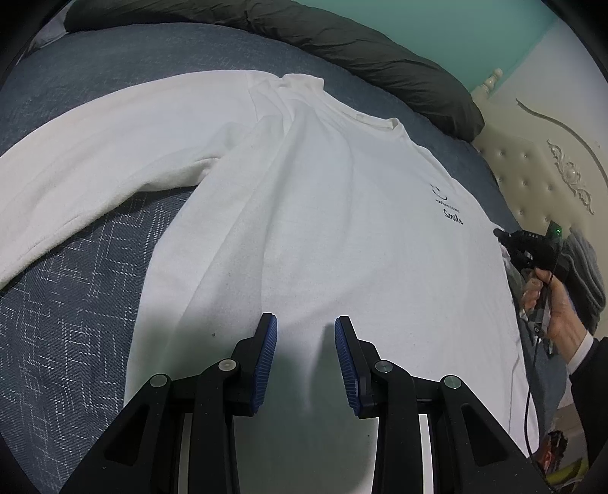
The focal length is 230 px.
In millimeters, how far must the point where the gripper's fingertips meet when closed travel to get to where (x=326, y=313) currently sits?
14

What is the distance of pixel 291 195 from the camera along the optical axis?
0.157m

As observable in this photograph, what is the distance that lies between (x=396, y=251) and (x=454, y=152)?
725mm

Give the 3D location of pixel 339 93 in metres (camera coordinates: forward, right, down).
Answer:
(0.381, 0.073, -0.327)

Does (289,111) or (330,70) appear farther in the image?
(330,70)

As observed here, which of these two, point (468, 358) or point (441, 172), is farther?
point (441, 172)

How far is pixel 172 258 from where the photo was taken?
10.3 cm

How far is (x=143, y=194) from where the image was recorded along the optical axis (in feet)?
0.360

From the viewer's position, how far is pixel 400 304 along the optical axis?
16.0 cm

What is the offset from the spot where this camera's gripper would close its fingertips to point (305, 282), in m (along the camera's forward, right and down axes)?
(0.003, 0.002, -0.021)

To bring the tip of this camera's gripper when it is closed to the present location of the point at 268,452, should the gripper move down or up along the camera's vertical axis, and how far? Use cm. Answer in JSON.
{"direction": "down", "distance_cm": 5.3}

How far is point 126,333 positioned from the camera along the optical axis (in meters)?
0.079

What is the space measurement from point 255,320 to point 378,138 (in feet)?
1.042

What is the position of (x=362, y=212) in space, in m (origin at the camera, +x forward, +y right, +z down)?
(0.186, 0.049, -0.038)

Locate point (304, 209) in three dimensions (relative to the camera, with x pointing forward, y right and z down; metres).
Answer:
(0.157, 0.001, -0.033)

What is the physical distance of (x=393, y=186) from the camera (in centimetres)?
23.9

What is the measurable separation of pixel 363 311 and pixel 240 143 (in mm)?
144

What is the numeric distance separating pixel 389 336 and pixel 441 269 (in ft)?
0.373

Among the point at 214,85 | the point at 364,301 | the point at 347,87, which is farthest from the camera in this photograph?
the point at 347,87

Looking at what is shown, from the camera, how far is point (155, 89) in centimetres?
14.4

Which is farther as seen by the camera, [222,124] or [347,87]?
[347,87]

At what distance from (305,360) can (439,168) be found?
40.5cm

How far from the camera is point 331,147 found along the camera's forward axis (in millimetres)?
217

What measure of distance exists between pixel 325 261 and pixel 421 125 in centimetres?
72.4

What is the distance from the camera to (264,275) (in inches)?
4.90

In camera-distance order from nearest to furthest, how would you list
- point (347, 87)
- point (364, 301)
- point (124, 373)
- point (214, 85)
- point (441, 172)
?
point (124, 373)
point (364, 301)
point (214, 85)
point (441, 172)
point (347, 87)

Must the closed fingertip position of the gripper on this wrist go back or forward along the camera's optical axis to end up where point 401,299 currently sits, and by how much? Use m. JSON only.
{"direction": "forward", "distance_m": 0.032}
